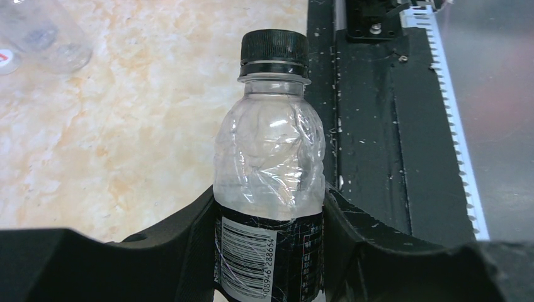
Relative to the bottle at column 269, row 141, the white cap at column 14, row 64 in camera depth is farther.
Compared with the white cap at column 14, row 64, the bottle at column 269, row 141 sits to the right in the photo.
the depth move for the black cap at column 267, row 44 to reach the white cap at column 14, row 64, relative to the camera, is farther
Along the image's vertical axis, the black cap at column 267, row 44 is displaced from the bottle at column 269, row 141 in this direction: up.
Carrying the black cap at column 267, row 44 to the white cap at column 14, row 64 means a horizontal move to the left in the frame.
